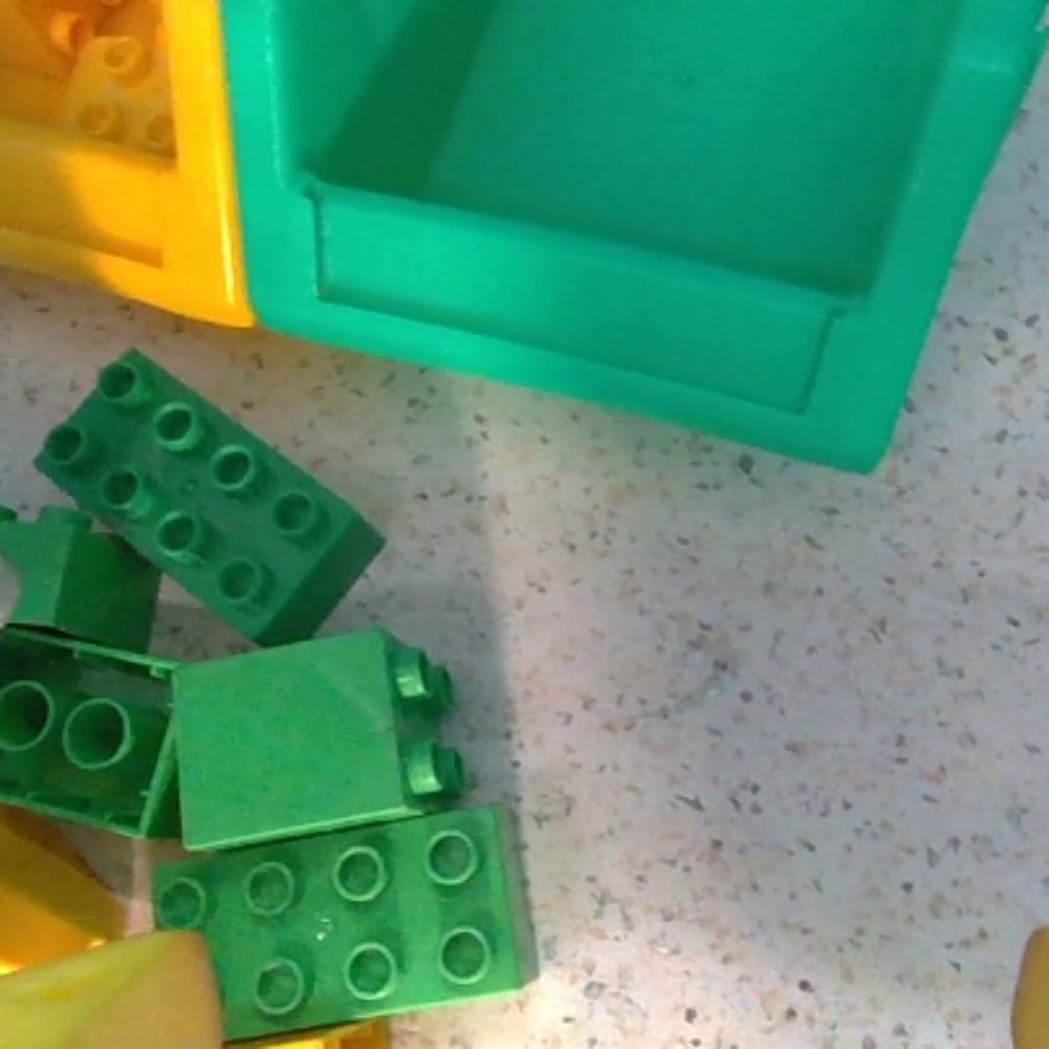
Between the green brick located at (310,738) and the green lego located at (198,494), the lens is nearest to the green brick.
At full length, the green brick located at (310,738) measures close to 2 inches.
